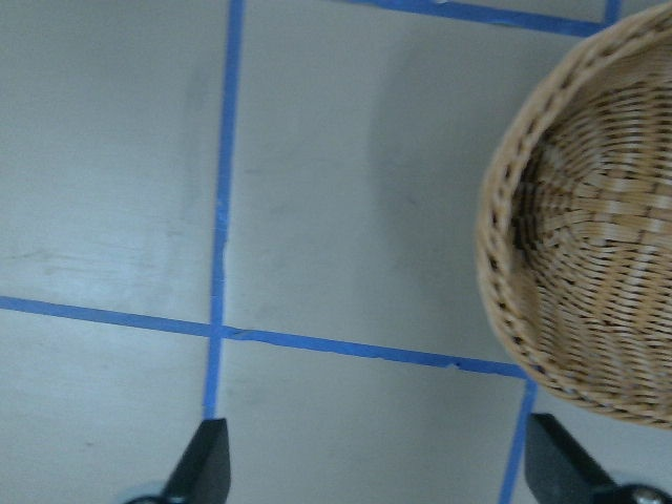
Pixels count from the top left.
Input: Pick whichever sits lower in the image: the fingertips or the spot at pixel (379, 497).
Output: The spot at pixel (379, 497) is lower in the image.
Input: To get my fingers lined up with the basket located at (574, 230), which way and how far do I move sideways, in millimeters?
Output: 145 millimeters to the right or so.
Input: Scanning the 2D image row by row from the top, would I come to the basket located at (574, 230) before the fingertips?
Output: Yes.
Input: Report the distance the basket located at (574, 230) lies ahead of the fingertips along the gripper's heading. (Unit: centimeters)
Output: Around 17.2 centimeters to go.
